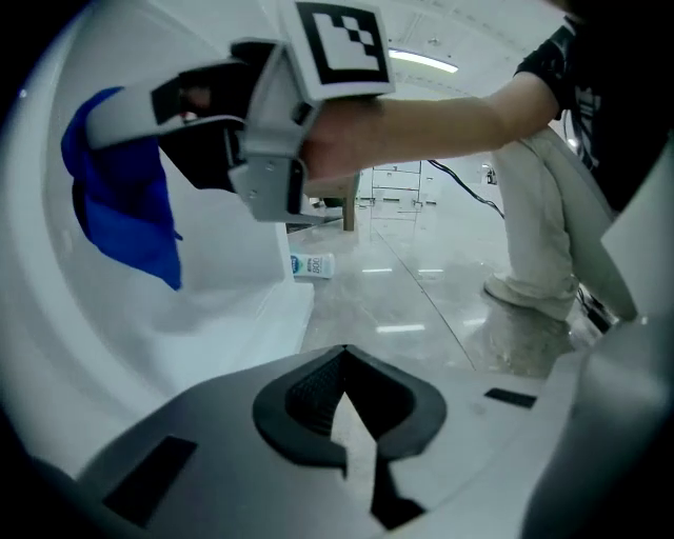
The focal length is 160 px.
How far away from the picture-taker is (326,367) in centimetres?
6.6

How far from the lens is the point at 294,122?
0.244ft

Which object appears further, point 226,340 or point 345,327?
point 345,327

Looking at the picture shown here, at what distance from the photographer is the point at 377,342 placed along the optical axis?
243mm

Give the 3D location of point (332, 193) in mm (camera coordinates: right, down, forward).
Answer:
(-37, -419, 833)

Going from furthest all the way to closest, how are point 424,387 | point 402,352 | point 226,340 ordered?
point 402,352 → point 226,340 → point 424,387

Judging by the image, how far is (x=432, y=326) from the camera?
0.26 m

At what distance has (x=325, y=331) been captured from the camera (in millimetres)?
269

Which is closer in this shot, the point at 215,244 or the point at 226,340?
the point at 226,340

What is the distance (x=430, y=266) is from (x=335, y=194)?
2.051ft

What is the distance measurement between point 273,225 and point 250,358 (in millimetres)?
188

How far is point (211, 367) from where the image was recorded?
0.12 metres

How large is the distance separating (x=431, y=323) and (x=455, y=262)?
0.38m

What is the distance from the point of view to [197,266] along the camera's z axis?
0.746 ft

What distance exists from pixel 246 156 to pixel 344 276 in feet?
1.26

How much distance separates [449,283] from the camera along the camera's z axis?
39.4cm

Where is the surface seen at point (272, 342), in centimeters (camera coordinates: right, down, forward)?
(-8.4, 9.4, 18.2)
